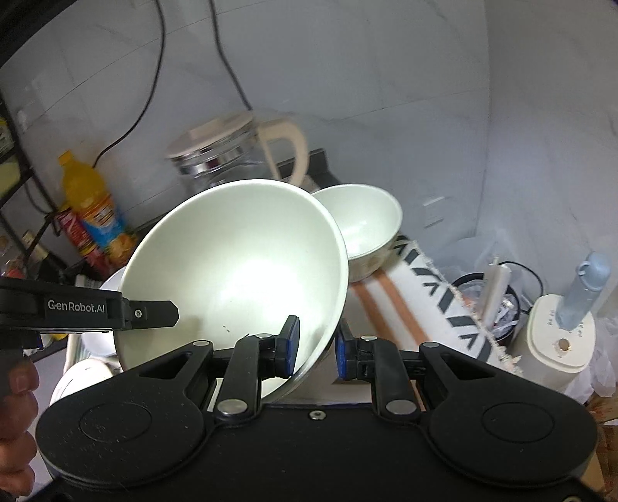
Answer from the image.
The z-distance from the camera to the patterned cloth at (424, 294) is 33.1cm.
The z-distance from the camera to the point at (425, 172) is 72.9cm.
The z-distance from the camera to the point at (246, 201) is 18.4cm.
